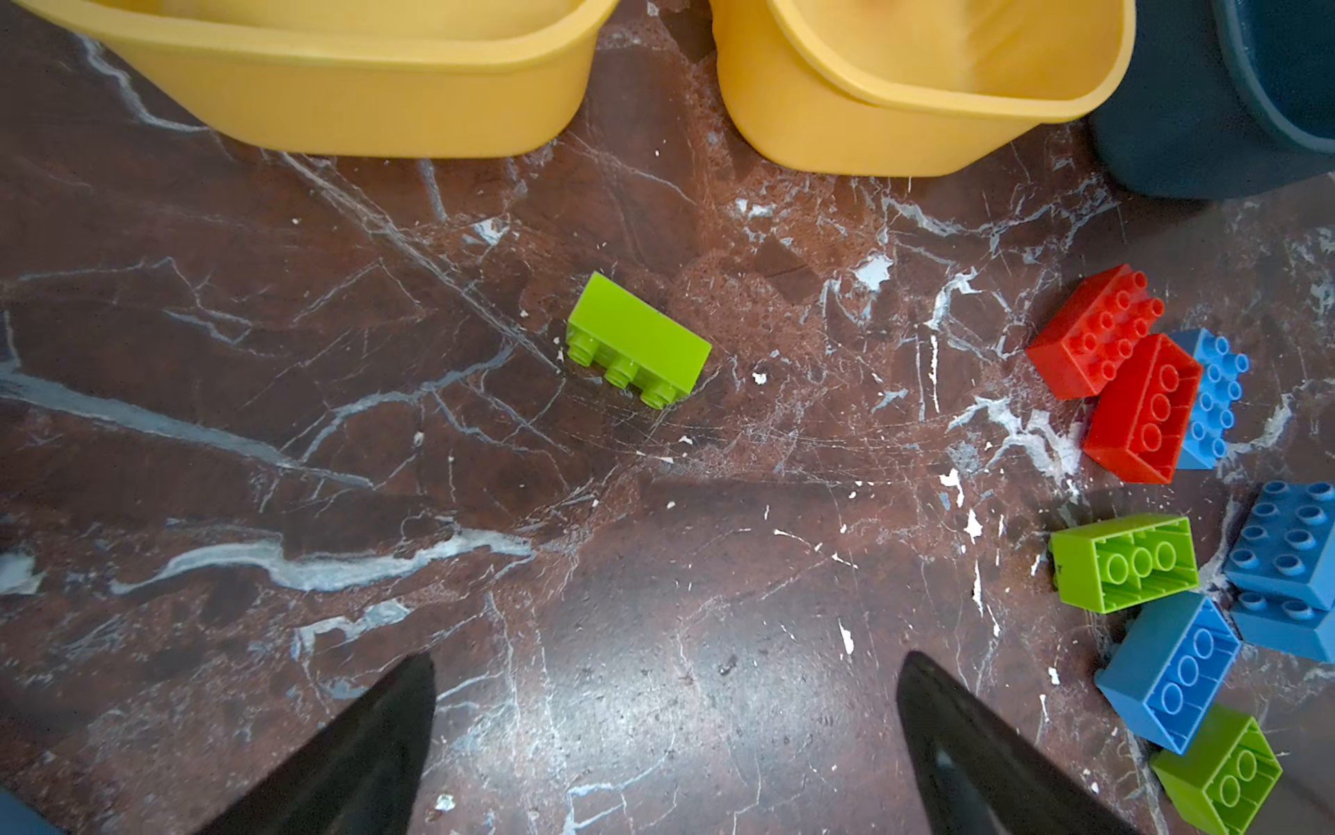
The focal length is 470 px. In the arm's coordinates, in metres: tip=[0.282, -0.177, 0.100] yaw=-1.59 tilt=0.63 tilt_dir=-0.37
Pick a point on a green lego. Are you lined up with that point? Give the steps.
Green lego: at (651, 355)
Where the gripper would land, going straight down: (603, 585)
Gap right in the picture ~ 0.011 m
Gap up in the picture ~ 0.078 m
Picture right, in the arm's axes = (cos(yaw), sin(yaw)) = (cos(-1.59), sin(-1.59)) = (-0.019, -1.000)
Picture up, in the arm's axes = (-sin(yaw), cos(yaw)) = (1.000, -0.019)
Move = gap right * picture right + gap up * picture up = 0.011 * (-0.019, -1.000) + 0.078 * (1.000, -0.019) = (0.078, -0.012) m
New position = tip + move = (0.282, -0.177) + (0.078, -0.012) = (0.360, -0.189) m
Length of the move = sqrt(0.078**2 + (-0.012)**2) = 0.079 m
Lined up (within 0.02 m)? 0.079 >= 0.02, so no
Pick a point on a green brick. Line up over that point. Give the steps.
Green brick: at (1221, 778)
Where the gripper would land, going straight down: (603, 585)
Gap right in the picture ~ 0.293 m
Gap up in the picture ~ -0.097 m
Picture right, in the arm's axes = (cos(yaw), sin(yaw)) = (cos(-1.59), sin(-1.59)) = (-0.019, -1.000)
Picture up, in the arm's axes = (-sin(yaw), cos(yaw)) = (1.000, -0.019)
Move = gap right * picture right + gap up * picture up = 0.293 * (-0.019, -1.000) + (-0.097) * (1.000, -0.019) = (-0.103, -0.291) m
New position = tip + move = (0.282, -0.177) + (-0.103, -0.291) = (0.179, -0.468) m
Length of the move = sqrt((-0.103)**2 + (-0.291)**2) = 0.309 m
Already lined up (within 0.02 m)? 0.309 >= 0.02, so no
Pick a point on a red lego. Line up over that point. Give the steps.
Red lego: at (1105, 317)
Where the gripper would land, going straight down: (603, 585)
Gap right in the picture ~ 0.243 m
Gap up in the picture ~ 0.110 m
Picture right, in the arm's axes = (cos(yaw), sin(yaw)) = (cos(-1.59), sin(-1.59)) = (-0.019, -1.000)
Picture up, in the arm's axes = (-sin(yaw), cos(yaw)) = (1.000, -0.019)
Move = gap right * picture right + gap up * picture up = 0.243 * (-0.019, -1.000) + 0.110 * (1.000, -0.019) = (0.105, -0.245) m
New position = tip + move = (0.282, -0.177) + (0.105, -0.245) = (0.387, -0.422) m
Length of the move = sqrt(0.105**2 + (-0.245)**2) = 0.267 m
Already lined up (within 0.02 m)? 0.267 >= 0.02, so no
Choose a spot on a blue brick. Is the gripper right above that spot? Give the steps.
Blue brick: at (1170, 665)
Where the gripper would land, going straight down: (603, 585)
Gap right in the picture ~ 0.267 m
Gap up in the picture ~ -0.047 m
Picture right, in the arm's axes = (cos(yaw), sin(yaw)) = (cos(-1.59), sin(-1.59)) = (-0.019, -1.000)
Picture up, in the arm's axes = (-sin(yaw), cos(yaw)) = (1.000, -0.019)
Move = gap right * picture right + gap up * picture up = 0.267 * (-0.019, -1.000) + (-0.047) * (1.000, -0.019) = (-0.052, -0.266) m
New position = tip + move = (0.282, -0.177) + (-0.052, -0.266) = (0.230, -0.443) m
Length of the move = sqrt((-0.052)**2 + (-0.266)**2) = 0.271 m
Lined up (within 0.02 m)? 0.271 >= 0.02, so no
